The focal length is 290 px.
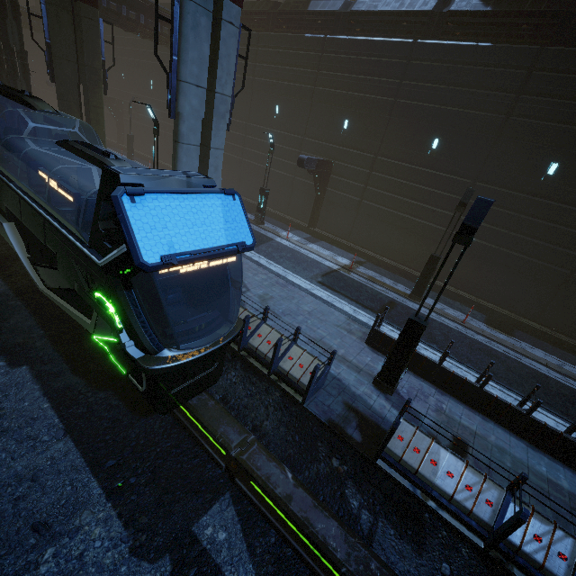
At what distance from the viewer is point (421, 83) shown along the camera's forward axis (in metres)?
16.3

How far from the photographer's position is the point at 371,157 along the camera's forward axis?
1883 centimetres

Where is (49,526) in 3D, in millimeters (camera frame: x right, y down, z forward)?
(-4265, 4265, 5141)

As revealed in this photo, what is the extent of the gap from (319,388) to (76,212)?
735 cm

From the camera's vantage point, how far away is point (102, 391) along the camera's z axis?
25.1 feet

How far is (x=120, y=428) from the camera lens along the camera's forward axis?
22.7ft

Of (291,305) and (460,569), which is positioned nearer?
(460,569)

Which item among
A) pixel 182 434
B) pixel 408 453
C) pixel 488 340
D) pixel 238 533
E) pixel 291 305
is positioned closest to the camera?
pixel 238 533

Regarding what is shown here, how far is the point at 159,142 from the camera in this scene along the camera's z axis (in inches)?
1276

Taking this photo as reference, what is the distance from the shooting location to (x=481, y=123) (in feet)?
49.4

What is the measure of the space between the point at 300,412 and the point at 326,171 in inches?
677

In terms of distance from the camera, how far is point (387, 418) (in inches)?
300

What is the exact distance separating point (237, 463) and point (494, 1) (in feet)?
74.6

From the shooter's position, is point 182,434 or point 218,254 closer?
point 218,254

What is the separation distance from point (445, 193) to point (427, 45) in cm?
792

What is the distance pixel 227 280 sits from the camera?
6.81 metres

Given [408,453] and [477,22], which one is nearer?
[408,453]

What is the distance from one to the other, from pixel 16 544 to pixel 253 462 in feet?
13.5

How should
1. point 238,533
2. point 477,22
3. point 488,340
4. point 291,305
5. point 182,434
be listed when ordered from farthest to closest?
point 477,22
point 488,340
point 291,305
point 182,434
point 238,533

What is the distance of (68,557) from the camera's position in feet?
16.0

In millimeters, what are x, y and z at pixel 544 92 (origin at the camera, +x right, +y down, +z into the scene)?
(11982, -9128, 13430)

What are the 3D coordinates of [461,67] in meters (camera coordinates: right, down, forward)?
(9.03, -11.51, 15.01)

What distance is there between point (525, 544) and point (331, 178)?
791 inches
